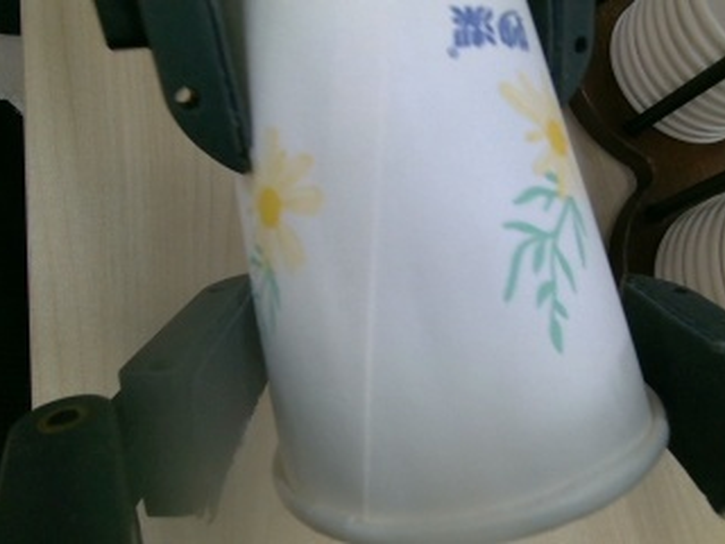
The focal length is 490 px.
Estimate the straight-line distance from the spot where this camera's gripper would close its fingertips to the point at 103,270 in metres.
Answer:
0.119

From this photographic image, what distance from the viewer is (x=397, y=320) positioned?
0.185 feet

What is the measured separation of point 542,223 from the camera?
60 mm

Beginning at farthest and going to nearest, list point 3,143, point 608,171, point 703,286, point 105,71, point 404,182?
point 3,143 > point 608,171 > point 105,71 > point 703,286 > point 404,182

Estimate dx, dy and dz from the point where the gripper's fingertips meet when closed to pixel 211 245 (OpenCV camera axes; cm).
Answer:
(-6.9, -1.6, 6.6)

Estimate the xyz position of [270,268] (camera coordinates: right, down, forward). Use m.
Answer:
(-0.012, 0.000, 0.065)

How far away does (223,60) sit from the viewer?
5.9 centimetres

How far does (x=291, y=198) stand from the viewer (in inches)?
2.72

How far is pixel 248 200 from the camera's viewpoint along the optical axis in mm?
72

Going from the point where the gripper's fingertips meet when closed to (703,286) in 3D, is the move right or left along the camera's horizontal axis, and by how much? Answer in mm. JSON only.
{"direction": "right", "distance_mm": 103}

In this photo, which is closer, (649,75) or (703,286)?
(703,286)

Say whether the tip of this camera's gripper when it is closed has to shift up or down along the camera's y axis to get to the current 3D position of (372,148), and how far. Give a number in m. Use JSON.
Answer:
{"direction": "up", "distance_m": 0.021}

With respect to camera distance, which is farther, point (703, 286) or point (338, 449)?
point (703, 286)

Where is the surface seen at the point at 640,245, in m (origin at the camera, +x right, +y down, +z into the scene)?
(0.111, -0.010, 0.189)

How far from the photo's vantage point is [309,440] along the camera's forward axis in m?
0.063

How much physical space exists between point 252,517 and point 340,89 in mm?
148

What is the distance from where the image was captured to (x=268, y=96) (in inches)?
2.74

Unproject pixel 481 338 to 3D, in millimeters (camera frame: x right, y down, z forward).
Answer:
(14, 8, 55)

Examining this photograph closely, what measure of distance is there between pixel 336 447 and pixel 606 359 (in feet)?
0.115

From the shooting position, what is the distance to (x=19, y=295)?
236 mm

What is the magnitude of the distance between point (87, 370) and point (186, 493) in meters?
0.117

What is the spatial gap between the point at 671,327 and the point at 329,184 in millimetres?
54

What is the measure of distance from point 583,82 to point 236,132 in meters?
0.186

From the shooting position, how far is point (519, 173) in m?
0.060

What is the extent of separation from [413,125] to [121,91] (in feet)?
0.538

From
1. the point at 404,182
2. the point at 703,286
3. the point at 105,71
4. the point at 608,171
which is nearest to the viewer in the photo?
the point at 404,182

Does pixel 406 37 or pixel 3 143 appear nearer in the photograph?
pixel 406 37
